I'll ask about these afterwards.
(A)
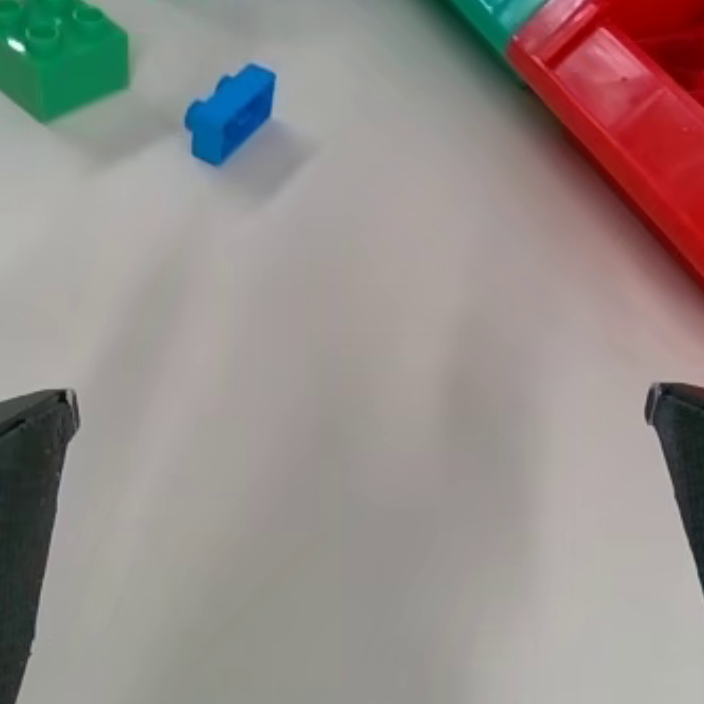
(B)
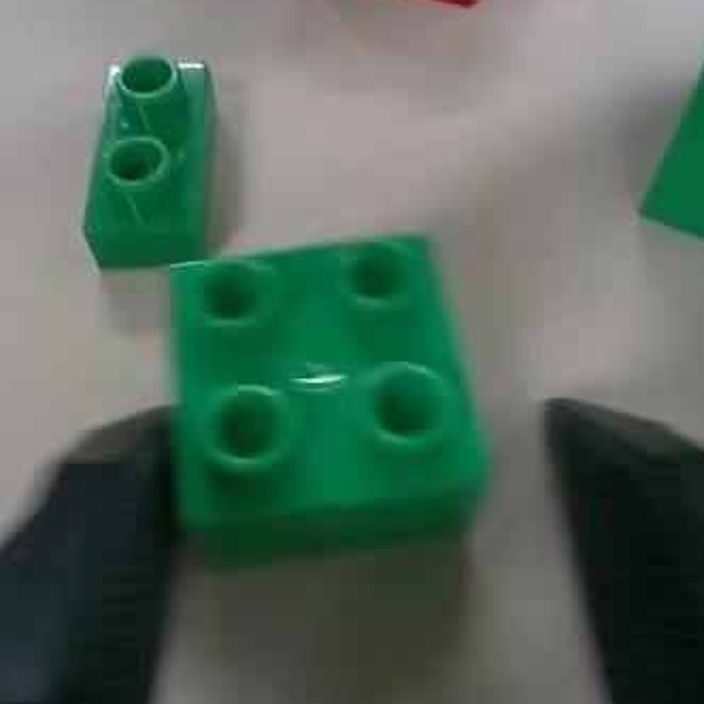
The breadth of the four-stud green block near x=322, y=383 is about 3.1 cm.
